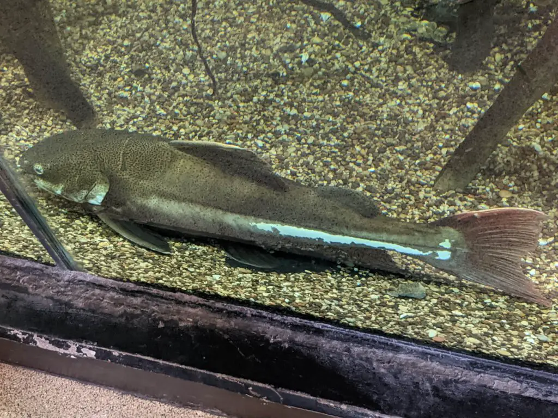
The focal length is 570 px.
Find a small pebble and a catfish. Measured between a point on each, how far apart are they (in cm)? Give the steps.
Small pebble: at (409, 291), depth ~ 98.8 cm
Catfish: at (269, 207), depth ~ 92.6 cm
Offset across the image ~ 28.4 cm
Depth offset = 98.8 - 92.6 = 6.2 cm
Distance = sqrt(offset across the image**2 + depth offset**2) = sqrt(28.4**2 + 6.2**2) = 29.1 cm
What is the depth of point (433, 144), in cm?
88.4
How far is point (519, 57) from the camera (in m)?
0.774
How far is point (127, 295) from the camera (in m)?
1.127
